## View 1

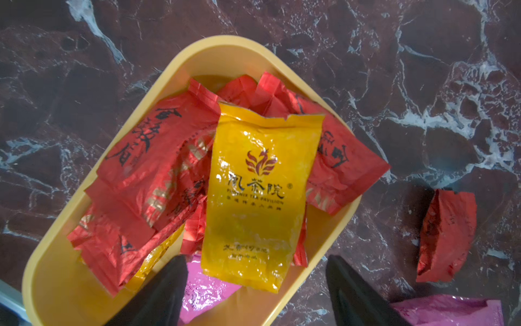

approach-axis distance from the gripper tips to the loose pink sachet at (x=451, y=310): 48 millimeters
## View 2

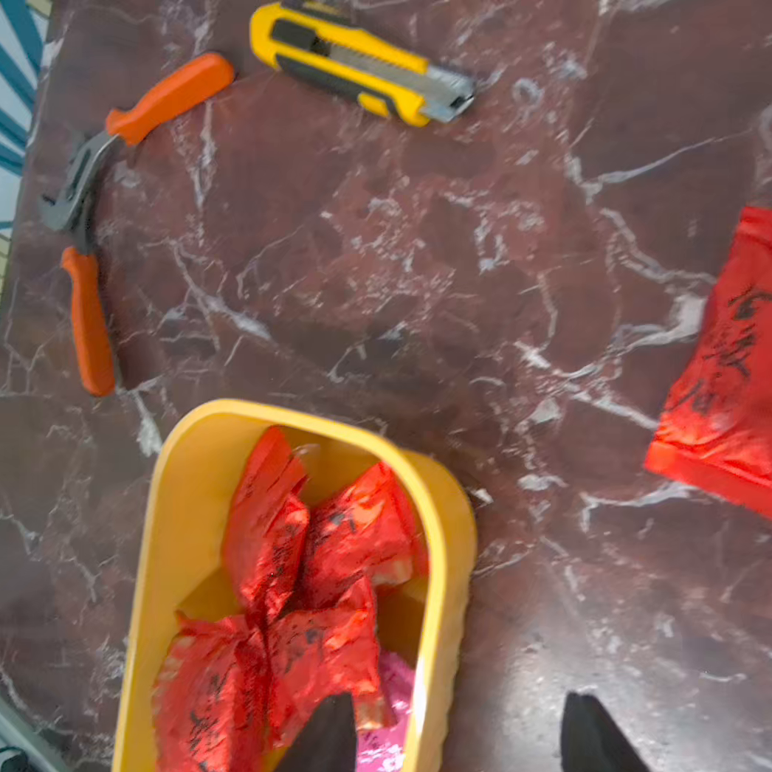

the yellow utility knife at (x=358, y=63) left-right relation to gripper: left
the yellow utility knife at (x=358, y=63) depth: 263 millimeters
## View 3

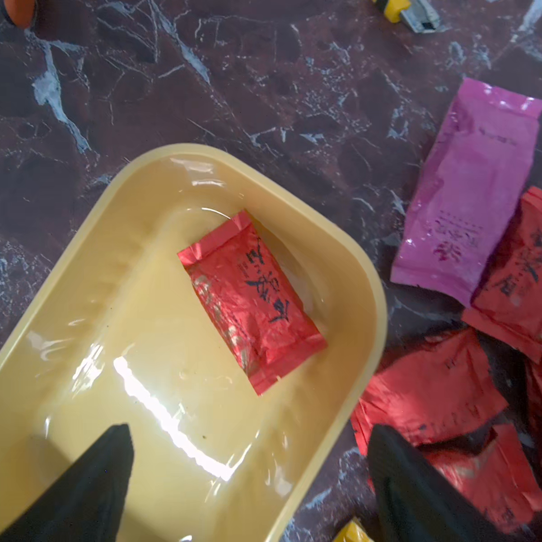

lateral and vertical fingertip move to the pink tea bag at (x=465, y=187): 138 millimeters to the right, 43 millimeters up
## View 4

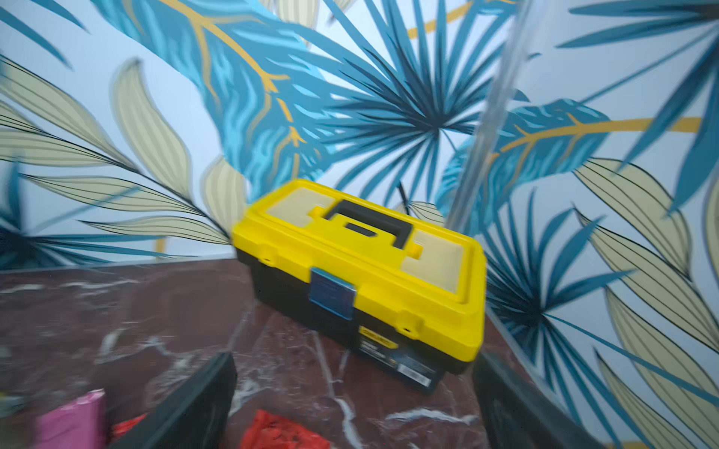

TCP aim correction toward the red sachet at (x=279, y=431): 89 millimeters to the left, 255 millimeters down
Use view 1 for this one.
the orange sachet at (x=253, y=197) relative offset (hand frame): 2 millimeters to the left, 28 millimeters up, 16 millimeters forward
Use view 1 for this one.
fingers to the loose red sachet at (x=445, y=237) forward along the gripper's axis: 79 millimeters
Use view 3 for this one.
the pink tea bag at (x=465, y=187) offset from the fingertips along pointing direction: 135 millimeters
